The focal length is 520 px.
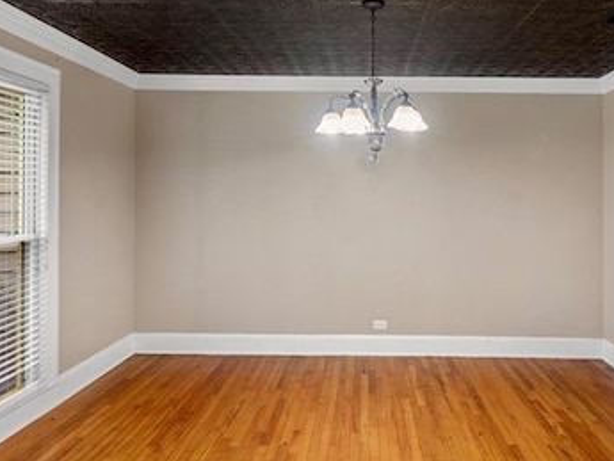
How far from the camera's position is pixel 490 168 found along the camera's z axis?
4.75m

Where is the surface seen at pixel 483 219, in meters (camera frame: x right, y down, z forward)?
(1.67, -0.10, 4.79)

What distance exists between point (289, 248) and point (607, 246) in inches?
116

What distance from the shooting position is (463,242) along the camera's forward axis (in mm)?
4828

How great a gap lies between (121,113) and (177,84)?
1.84 feet

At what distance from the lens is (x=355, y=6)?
288cm

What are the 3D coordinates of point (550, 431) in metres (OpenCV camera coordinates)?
(1.58, 1.29, 3.32)

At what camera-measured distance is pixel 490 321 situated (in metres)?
4.83

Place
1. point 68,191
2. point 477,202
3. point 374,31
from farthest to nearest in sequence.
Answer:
point 477,202 > point 68,191 > point 374,31

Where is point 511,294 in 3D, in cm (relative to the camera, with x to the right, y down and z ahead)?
(193, 60, 478)

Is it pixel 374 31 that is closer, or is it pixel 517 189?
pixel 374 31

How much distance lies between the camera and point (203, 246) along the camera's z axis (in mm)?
5105

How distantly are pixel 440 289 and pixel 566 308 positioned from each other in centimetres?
119

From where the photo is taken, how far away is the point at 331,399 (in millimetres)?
3981

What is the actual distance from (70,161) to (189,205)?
1.24m

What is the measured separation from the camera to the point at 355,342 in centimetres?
498

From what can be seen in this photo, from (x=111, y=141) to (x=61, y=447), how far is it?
2.41 m

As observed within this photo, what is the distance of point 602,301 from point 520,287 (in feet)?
2.51

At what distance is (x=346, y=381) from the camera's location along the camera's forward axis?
14.2ft

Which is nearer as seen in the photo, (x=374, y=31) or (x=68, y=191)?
(x=374, y=31)

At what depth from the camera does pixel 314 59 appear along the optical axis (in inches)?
163

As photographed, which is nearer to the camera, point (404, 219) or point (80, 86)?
point (80, 86)

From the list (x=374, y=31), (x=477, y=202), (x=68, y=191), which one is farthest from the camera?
(x=477, y=202)
